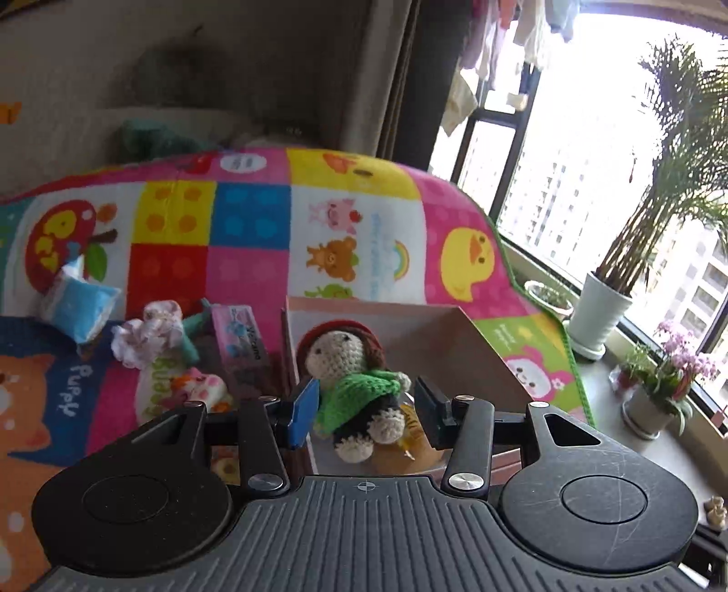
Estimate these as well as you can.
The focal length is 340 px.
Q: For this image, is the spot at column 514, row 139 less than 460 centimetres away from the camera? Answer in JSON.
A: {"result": true}
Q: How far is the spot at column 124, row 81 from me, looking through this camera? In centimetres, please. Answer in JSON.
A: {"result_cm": 73.0}
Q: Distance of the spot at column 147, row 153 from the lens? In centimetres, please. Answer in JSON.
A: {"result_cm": 68.9}
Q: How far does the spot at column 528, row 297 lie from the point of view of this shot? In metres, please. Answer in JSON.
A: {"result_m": 0.564}
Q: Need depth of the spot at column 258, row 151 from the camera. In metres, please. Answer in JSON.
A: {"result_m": 0.504}
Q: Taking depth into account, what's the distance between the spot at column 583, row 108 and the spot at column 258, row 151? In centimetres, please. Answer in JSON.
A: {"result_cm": 241.7}
